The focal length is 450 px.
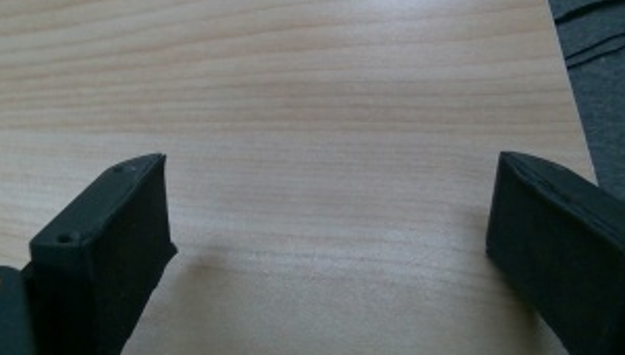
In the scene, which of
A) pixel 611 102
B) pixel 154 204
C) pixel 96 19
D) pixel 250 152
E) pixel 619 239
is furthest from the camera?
pixel 611 102

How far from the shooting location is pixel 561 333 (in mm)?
75

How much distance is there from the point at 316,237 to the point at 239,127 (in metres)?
0.040

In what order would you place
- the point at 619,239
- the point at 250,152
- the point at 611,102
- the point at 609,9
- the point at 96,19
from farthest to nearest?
the point at 609,9
the point at 611,102
the point at 96,19
the point at 250,152
the point at 619,239

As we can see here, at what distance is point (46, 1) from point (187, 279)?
12.7 cm

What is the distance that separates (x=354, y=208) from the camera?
0.116 m

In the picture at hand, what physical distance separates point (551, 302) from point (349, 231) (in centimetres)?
4.8

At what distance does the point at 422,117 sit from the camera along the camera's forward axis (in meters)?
0.127

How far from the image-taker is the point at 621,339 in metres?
0.066

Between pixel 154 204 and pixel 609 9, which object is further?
pixel 609 9

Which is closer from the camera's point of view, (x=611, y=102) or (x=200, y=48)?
(x=200, y=48)

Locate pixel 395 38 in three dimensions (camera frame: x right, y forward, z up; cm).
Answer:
(2.6, 14.1, 4.4)

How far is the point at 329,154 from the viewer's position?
0.124 m

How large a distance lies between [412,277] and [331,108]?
0.052 meters

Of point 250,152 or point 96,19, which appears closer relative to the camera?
point 250,152

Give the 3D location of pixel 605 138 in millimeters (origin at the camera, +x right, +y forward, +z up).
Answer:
(567, 895, 77)

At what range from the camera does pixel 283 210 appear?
11.7 centimetres

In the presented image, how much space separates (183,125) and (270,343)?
0.067 meters

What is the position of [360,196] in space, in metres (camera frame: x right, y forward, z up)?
(0.012, 0.117, -0.005)

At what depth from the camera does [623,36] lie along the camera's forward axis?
1.000m

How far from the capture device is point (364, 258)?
11.0cm

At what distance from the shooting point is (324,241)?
112 millimetres
